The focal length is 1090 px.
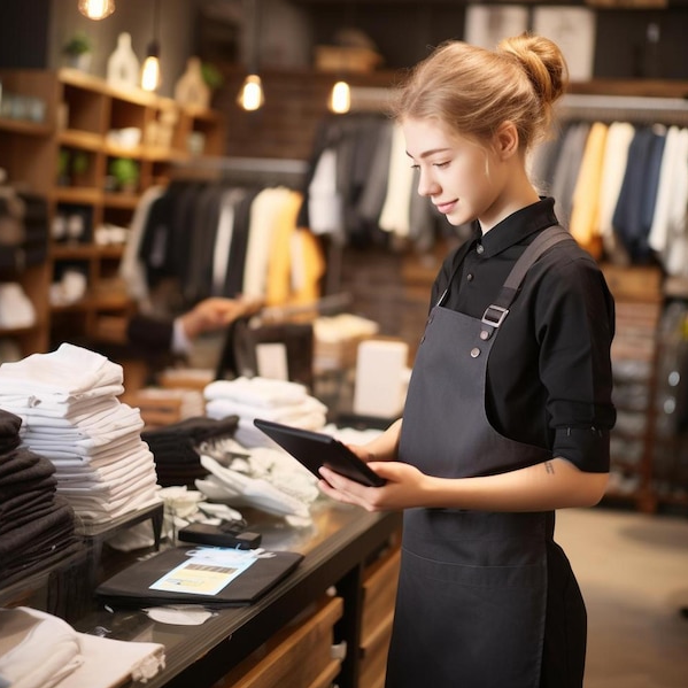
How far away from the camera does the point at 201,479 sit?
2.56 meters

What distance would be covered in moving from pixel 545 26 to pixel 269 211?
2779mm

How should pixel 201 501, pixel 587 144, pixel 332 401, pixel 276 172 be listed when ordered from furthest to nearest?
pixel 276 172
pixel 587 144
pixel 332 401
pixel 201 501

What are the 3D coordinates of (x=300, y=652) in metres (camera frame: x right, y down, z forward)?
(-0.08, 0.60, 2.11)

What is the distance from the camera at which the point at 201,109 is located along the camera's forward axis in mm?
8416

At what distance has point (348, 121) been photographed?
737 centimetres

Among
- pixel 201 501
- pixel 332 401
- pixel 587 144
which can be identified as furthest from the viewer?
pixel 587 144

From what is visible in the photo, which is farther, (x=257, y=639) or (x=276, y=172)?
(x=276, y=172)

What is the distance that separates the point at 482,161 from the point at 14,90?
5446 mm

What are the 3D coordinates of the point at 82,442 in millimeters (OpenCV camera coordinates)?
(-458, 173, 1898)

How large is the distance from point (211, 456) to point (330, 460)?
0.92 meters

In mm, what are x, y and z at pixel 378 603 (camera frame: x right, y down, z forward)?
(89, 669, 2799)

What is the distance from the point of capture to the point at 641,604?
5.06 metres

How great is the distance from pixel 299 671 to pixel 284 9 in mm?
7762

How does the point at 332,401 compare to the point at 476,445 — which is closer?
the point at 476,445

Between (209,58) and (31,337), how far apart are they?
3258 millimetres

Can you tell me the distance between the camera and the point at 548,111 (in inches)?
73.9

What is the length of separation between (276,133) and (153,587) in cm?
703

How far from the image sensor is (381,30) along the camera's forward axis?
29.5ft

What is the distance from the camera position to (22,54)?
6791mm

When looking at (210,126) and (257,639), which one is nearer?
(257,639)

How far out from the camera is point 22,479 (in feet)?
5.48

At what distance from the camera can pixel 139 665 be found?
155 centimetres
